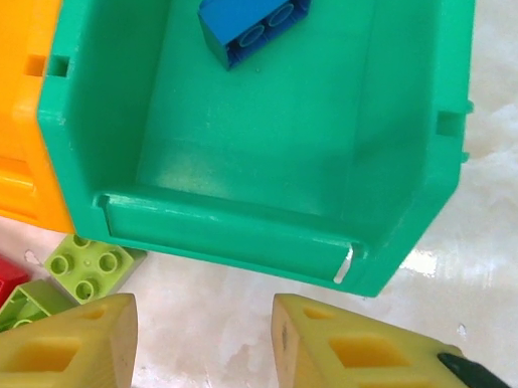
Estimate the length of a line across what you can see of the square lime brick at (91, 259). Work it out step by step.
Physical span ~ 3.3 cm
Opposite edges: (65, 237), (120, 284)
Span in pixels = sqrt((120 - 65)**2 + (284 - 237)**2) = 72 px
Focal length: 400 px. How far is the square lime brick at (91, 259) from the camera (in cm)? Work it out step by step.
Distance = focal length * physical span / span in pixels = 400 * 3.3 / 72 = 18.3 cm
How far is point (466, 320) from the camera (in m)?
0.17
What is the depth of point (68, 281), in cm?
17.6
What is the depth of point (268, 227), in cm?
14.2
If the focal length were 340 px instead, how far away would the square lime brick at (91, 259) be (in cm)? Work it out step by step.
Distance = focal length * physical span / span in pixels = 340 * 3.3 / 72 = 15.6 cm
